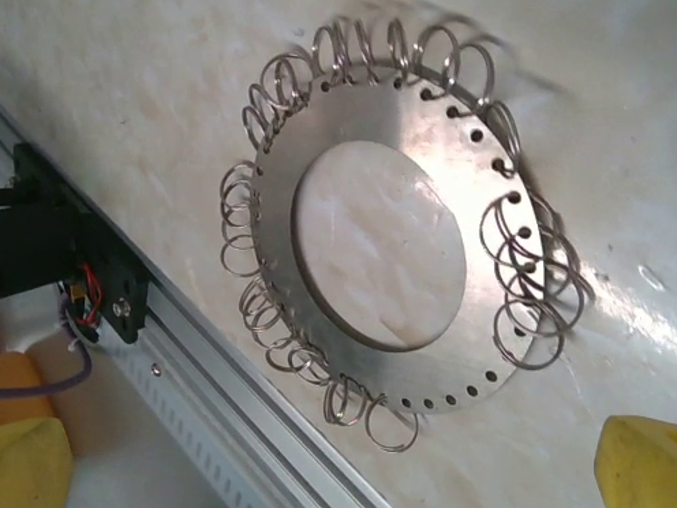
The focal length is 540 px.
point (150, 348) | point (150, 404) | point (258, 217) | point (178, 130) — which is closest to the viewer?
point (258, 217)

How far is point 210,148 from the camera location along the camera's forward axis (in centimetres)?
27.2

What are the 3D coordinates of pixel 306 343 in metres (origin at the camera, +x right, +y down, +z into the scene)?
(-0.015, 0.042, 0.257)

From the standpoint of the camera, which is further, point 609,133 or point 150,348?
point 150,348

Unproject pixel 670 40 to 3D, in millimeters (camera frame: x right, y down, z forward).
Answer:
(83, -53, 132)

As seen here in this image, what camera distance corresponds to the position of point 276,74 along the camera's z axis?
0.225m

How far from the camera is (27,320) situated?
0.572 meters

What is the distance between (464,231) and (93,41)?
0.880ft

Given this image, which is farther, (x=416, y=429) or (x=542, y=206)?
(x=416, y=429)

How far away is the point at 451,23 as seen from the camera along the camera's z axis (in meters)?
0.169

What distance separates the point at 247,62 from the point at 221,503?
29.5cm

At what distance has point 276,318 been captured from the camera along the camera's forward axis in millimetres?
265

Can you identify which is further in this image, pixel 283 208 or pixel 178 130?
pixel 178 130

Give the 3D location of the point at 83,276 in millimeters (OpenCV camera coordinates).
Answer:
(-190, 17, 396)

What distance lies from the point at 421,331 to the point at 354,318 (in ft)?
0.115

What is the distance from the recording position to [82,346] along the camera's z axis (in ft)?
1.509

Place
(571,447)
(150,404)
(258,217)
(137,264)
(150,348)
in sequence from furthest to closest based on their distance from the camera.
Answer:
(150,404) → (150,348) → (137,264) → (258,217) → (571,447)

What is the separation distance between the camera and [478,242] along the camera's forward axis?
0.602 ft

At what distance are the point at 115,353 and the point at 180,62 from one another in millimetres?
260

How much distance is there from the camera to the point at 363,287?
227 millimetres

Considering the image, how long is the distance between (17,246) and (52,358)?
232 millimetres

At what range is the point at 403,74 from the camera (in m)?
0.185

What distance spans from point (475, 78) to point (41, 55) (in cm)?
34.6
